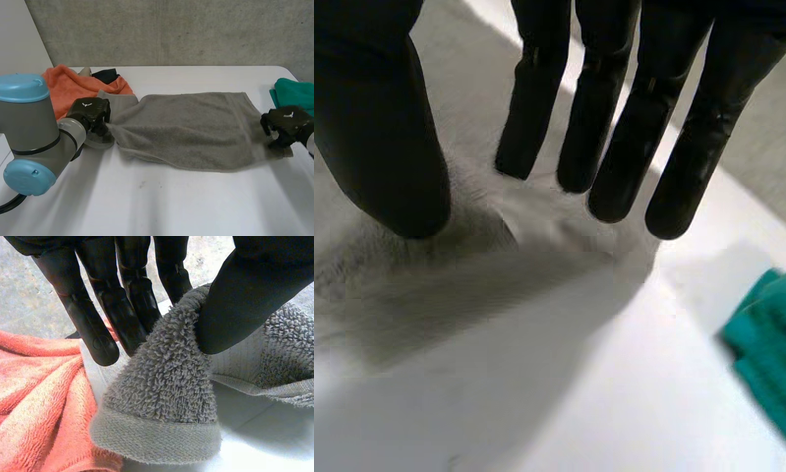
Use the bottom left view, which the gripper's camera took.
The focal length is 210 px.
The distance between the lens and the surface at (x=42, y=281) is 57.1 centimeters.
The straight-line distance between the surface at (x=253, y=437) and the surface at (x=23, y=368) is 28.1 centimeters.
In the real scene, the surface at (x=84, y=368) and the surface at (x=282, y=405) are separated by 23.1 centimeters, point to point.
